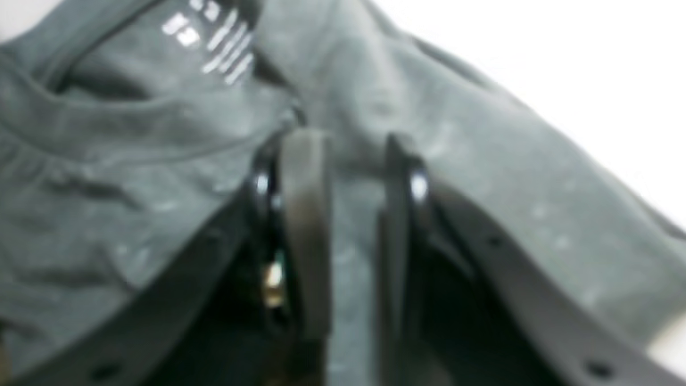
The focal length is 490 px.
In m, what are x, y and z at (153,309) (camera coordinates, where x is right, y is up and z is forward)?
(-0.025, -0.016, 0.066)

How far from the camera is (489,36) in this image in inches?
6.58

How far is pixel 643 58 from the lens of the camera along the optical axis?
5.93 inches

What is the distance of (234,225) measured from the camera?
8.7 cm

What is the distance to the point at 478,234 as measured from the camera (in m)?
0.079

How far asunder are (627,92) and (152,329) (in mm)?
151

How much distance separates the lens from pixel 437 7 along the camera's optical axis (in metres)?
0.175

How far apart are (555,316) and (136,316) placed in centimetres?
5.4

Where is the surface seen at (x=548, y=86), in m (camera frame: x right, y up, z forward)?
(0.067, 0.034, 0.158)

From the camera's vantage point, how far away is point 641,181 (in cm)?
14.4

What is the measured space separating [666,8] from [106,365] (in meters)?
0.178

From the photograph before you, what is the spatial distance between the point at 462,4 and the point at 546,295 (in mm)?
135

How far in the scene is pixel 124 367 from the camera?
0.183 feet

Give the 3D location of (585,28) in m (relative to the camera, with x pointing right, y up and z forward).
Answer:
(0.079, 0.053, 0.158)

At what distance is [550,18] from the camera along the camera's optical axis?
0.531 feet

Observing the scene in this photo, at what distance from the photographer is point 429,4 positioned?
0.578ft
